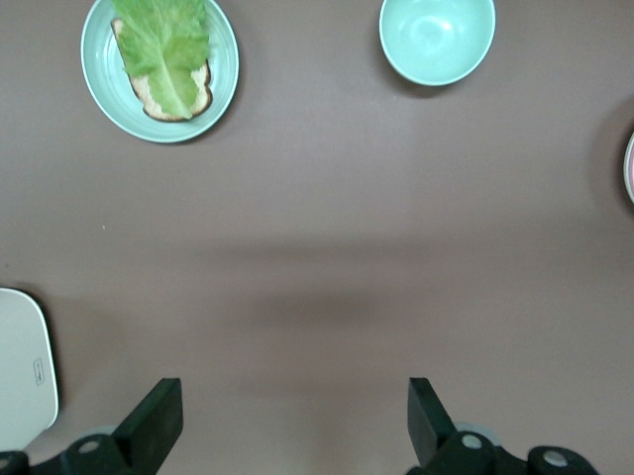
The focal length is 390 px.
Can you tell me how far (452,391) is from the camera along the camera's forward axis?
23.03 inches

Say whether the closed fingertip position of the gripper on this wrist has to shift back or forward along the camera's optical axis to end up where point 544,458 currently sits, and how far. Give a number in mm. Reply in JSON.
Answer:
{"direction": "back", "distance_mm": 69}

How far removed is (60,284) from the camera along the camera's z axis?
1.855ft

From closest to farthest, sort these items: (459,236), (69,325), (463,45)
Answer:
(463,45) → (459,236) → (69,325)

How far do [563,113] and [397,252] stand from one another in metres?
0.288

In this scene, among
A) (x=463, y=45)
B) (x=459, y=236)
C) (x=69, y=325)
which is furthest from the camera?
(x=69, y=325)

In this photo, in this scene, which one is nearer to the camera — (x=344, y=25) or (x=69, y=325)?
(x=344, y=25)

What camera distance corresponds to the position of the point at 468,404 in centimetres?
58.9

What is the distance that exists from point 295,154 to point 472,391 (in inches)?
17.41

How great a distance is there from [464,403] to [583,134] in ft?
1.390

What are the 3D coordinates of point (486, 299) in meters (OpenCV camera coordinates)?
(0.243, 0.084, 0.558)

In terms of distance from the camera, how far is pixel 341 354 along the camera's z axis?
22.72 inches

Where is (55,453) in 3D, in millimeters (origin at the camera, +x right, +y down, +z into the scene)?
(-429, 345, 620)

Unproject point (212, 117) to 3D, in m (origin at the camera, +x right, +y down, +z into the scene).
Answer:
(-0.142, -0.165, 0.507)

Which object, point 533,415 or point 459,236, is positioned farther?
point 533,415

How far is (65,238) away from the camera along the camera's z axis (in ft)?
1.811

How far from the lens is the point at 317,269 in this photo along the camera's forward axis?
0.552 meters

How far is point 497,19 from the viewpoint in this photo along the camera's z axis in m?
0.490

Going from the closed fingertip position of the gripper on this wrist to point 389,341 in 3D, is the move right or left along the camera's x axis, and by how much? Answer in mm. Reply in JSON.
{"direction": "right", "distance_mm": 114}

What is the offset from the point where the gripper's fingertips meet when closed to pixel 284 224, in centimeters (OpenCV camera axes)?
(-3.9, -8.7, 37.7)

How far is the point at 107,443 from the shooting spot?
0.105 m

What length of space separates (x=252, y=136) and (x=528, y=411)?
58.4 centimetres

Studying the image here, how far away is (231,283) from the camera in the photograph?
560mm

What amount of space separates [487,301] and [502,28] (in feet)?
1.212

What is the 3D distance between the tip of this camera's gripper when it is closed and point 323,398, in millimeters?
464

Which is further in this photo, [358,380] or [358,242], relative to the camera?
[358,380]

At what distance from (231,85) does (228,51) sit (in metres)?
0.042
